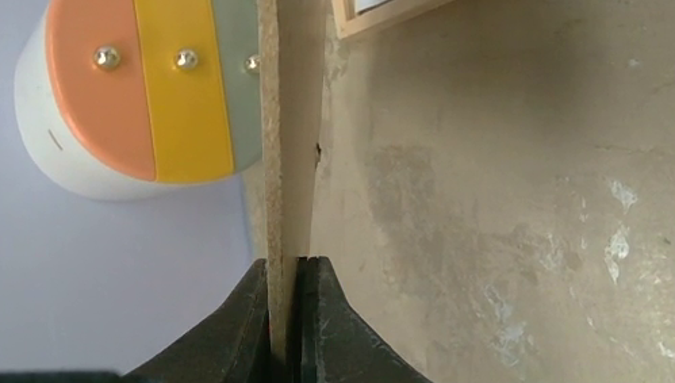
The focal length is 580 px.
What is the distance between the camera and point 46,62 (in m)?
0.48

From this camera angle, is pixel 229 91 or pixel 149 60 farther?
pixel 229 91

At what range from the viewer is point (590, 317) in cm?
42.3

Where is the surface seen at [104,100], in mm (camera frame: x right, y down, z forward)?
(-203, -79, 498)

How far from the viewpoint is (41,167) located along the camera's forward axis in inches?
23.76

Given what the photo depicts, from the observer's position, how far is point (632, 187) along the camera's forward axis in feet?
1.29

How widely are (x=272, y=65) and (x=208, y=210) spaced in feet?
2.15

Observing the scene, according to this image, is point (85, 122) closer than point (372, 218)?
Yes

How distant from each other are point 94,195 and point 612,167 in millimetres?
509

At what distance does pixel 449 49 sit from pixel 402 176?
0.402 feet

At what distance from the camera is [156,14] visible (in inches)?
21.05

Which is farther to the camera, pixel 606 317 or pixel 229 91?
pixel 229 91

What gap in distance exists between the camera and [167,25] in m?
0.54

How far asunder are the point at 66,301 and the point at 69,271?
1.24 inches

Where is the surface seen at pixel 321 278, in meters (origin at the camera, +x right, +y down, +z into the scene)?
(-0.004, 0.019, 0.126)

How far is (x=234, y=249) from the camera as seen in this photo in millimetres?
749

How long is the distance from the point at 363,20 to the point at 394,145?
0.12 m

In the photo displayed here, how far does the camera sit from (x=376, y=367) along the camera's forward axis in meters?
0.08

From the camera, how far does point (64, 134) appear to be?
0.50 m

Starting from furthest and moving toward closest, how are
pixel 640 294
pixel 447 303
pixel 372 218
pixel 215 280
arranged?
pixel 215 280 → pixel 372 218 → pixel 447 303 → pixel 640 294

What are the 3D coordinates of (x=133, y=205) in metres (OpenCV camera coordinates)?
(-0.239, 0.015, 0.674)

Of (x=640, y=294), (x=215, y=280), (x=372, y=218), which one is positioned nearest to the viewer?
(x=640, y=294)

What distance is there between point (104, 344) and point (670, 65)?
59.2cm
